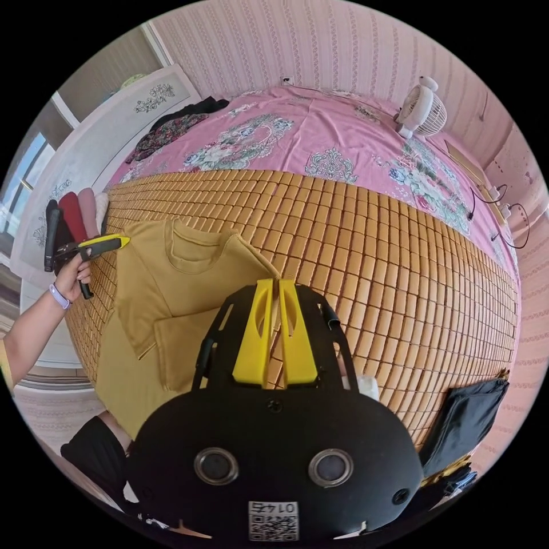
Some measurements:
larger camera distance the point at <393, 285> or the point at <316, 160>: The point at <316, 160>.
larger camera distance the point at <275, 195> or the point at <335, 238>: The point at <275, 195>.
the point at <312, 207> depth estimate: 24.8 cm.
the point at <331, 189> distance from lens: 25.4 cm.
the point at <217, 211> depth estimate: 27.6 cm.
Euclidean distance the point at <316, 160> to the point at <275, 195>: 13.6 cm.
